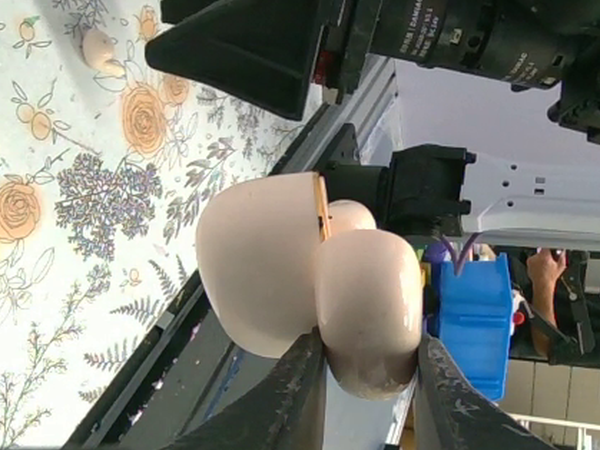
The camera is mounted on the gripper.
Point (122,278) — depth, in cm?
~36.7 cm
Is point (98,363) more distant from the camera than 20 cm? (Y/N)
Y
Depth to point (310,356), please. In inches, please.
~4.9 in
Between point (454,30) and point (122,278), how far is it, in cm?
~22.6 cm
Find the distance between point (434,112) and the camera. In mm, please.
~887 mm
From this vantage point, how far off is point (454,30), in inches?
~11.6 in
